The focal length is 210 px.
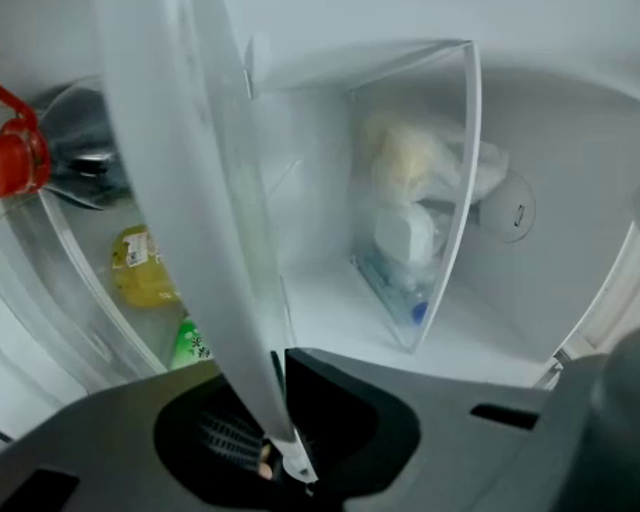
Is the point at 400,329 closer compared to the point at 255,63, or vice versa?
the point at 255,63

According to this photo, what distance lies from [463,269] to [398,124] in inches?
13.67

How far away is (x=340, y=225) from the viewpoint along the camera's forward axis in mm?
496

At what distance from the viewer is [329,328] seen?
0.385 metres

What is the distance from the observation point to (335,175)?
1.406 ft

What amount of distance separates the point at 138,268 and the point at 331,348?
31.1cm

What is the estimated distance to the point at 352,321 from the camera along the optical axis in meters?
0.396

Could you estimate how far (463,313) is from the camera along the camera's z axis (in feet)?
1.271

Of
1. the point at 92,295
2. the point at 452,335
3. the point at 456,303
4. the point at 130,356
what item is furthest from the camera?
the point at 456,303

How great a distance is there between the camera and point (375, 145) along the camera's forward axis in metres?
0.335

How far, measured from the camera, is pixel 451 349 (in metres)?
0.329

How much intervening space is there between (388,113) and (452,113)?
0.576ft

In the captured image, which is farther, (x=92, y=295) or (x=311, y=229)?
(x=311, y=229)

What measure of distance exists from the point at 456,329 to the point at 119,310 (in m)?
0.505

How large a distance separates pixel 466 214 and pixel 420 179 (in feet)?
0.371

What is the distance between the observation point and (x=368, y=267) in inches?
18.36

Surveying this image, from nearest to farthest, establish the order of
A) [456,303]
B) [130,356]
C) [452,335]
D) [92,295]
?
[92,295] < [130,356] < [452,335] < [456,303]

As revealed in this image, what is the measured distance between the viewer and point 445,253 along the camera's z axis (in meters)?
0.241

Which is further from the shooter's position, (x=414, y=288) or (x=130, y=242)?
(x=414, y=288)

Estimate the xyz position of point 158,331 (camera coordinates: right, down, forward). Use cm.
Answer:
(-19.5, 9.6, 20.4)

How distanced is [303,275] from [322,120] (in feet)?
1.131

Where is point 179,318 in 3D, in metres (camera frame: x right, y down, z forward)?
(-0.201, 0.094, 0.257)

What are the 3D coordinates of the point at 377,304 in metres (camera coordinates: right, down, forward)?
(0.117, 0.099, 0.425)
